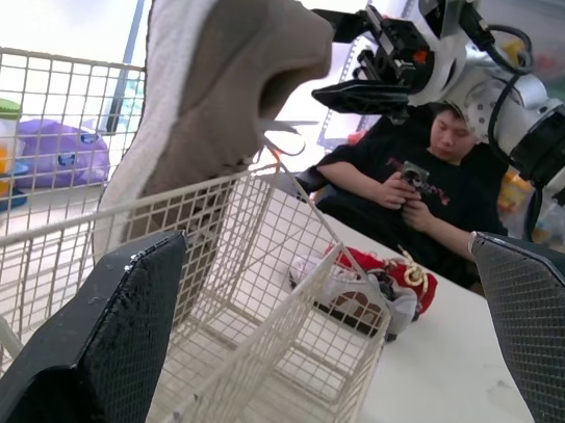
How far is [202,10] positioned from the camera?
24.5 centimetres

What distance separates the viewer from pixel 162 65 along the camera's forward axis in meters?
0.265

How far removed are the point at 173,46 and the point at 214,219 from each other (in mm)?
123

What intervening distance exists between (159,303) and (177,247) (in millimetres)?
16

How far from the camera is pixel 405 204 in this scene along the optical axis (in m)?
1.131

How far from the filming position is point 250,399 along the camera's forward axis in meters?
0.338

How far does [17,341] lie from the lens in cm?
12.5

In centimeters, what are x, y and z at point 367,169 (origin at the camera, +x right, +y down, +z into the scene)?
(27.4, -13.5, 130.7)

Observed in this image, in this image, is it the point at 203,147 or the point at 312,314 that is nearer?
the point at 203,147

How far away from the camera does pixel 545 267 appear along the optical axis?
7.4 cm

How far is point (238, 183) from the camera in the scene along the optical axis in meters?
0.314

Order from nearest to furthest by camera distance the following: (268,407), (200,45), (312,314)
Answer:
1. (200,45)
2. (268,407)
3. (312,314)

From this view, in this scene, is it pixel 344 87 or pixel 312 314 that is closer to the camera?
pixel 344 87

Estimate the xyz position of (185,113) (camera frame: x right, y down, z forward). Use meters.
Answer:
(-0.061, -0.062, 0.261)

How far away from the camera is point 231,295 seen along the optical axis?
16.49 inches

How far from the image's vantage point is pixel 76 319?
0.204ft

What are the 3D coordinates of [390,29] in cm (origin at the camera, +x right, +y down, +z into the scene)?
(8.4, -14.1, 31.4)

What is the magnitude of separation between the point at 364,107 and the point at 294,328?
0.651 feet

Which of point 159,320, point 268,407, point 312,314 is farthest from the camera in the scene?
point 312,314

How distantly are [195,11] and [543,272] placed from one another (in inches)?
9.48

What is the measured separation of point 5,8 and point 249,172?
0.800 m

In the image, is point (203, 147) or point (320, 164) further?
point (320, 164)

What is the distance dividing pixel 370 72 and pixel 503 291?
0.287 meters
